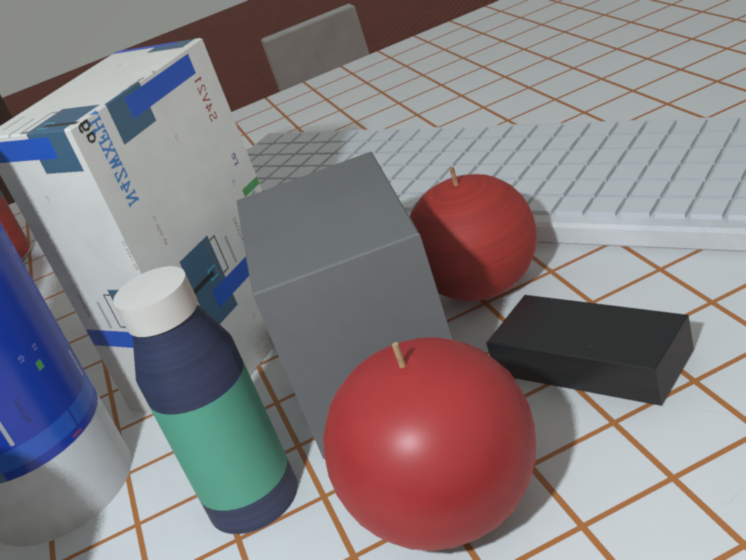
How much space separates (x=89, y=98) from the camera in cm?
44.0

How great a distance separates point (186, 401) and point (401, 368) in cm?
9.0

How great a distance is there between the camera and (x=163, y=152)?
454 mm

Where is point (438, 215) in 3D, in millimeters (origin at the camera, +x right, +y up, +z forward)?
(34, 33, 477)

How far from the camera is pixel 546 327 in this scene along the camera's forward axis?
0.436 metres

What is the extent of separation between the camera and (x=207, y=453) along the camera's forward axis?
0.386 meters

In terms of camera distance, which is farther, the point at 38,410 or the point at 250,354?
the point at 250,354

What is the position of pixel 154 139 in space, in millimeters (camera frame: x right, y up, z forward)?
(-105, 67, 448)

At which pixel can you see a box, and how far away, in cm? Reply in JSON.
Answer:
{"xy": [336, 276], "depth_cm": 39.3}

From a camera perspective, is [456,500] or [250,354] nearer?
[456,500]

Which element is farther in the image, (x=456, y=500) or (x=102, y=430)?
(x=102, y=430)

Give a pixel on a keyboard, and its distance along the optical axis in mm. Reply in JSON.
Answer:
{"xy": [560, 173], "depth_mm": 568}

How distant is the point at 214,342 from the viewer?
1.233 feet

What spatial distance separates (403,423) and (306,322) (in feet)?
0.285

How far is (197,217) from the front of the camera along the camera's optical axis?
475 millimetres

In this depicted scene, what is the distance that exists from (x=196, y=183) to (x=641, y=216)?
0.775 ft

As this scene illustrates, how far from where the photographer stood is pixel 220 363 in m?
0.375

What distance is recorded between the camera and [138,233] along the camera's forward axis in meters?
0.440

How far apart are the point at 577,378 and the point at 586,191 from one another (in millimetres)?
158
